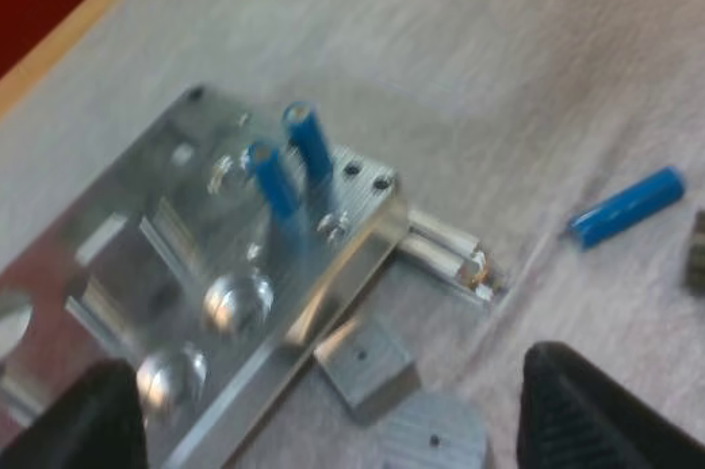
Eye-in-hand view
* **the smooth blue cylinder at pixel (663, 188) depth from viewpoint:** 45.6 centimetres
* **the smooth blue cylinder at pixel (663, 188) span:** 6.7 centimetres
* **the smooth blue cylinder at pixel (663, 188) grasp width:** 1.9 centimetres
